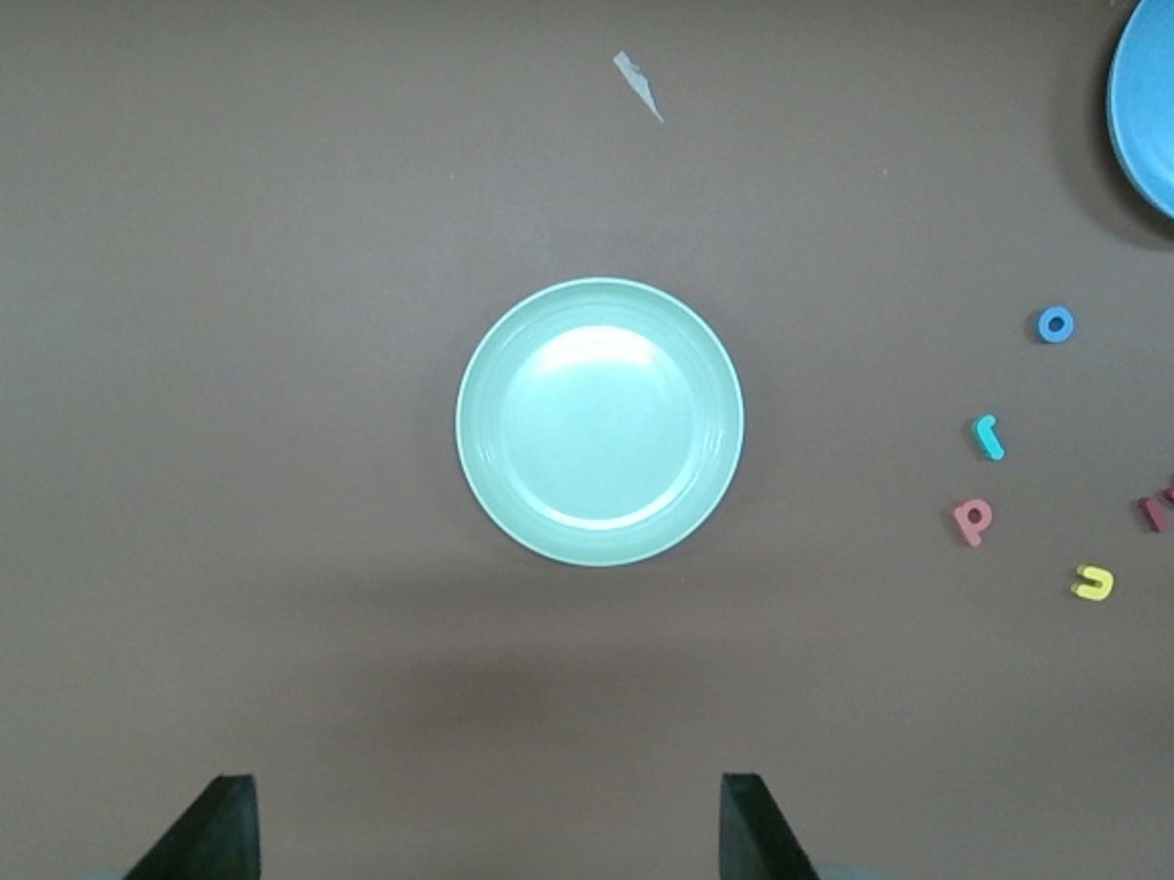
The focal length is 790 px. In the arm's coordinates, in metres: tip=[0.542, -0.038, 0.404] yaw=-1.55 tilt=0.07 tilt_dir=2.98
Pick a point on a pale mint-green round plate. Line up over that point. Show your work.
Pale mint-green round plate: at (600, 399)
Going straight down, the gripper lands at: (533, 494)
Offset right in the image ~ 0.049 m
Offset up in the image ~ 0.067 m
Image right, in the arm's axes = (cos(yaw), sin(yaw)) = (cos(-1.55), sin(-1.55)) = (0.021, -1.000)
Image up, in the arm's axes = (-sin(yaw), cos(yaw)) = (1.000, 0.021)
Move = offset right * image right + offset up * image up = 0.049 * (0.021, -1.000) + 0.067 * (1.000, 0.021) = (0.068, -0.048) m
Goal = tip + move = (0.542, -0.038) + (0.068, -0.048) = (0.610, -0.086) m
Distance to move = sqrt(0.068**2 + (-0.048)**2) = 0.083 m
Lined up already (within 0.02 m)? 0.083 >= 0.02, so no
